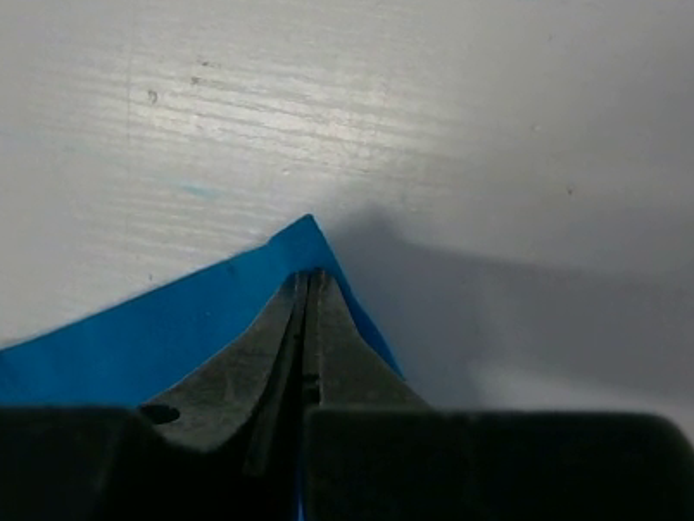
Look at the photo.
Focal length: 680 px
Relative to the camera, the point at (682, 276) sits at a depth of 166mm.
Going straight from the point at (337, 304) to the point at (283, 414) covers 49mm.
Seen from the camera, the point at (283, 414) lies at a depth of 77mm.
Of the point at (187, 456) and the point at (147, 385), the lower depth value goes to the point at (187, 456).
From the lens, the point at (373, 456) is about 33mm away.
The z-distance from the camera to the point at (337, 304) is 125mm.
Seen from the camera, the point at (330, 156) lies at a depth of 183mm.
